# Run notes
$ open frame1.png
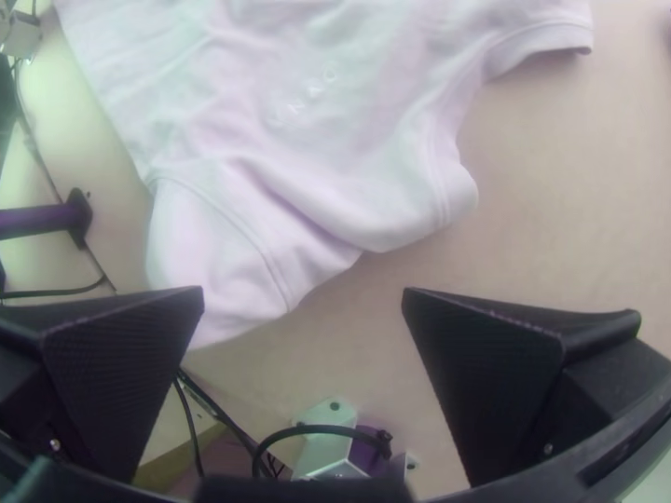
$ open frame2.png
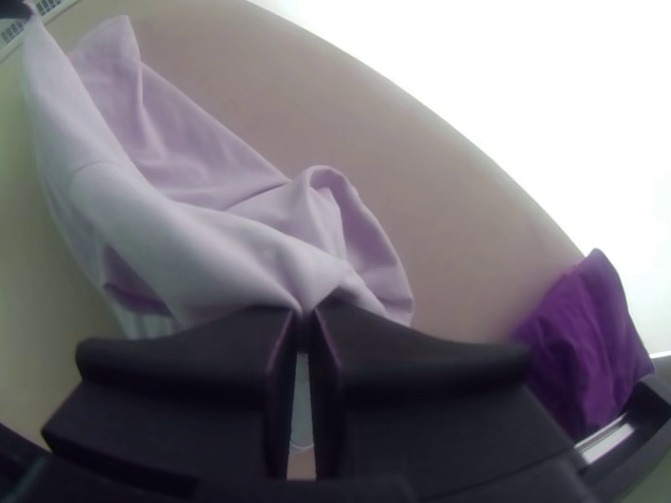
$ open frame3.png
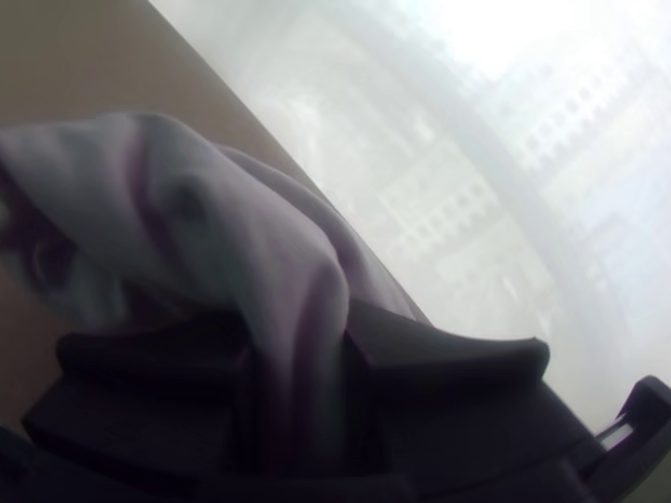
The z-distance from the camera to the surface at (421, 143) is 532 millimetres.
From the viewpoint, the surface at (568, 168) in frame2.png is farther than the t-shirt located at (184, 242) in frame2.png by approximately 263 millimetres.
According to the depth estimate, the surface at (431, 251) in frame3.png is 595 millimetres from the camera.
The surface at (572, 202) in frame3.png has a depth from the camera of 440 millimetres.
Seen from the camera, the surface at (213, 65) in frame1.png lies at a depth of 200 millimetres.
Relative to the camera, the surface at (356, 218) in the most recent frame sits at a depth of 632 millimetres.
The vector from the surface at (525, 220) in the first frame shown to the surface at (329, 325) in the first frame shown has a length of 152 millimetres.
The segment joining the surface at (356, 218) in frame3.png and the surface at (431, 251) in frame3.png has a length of 162 millimetres.
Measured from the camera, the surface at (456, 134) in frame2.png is 333 millimetres away.
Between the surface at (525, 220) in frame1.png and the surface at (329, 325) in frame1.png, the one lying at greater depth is the surface at (329, 325) in frame1.png.
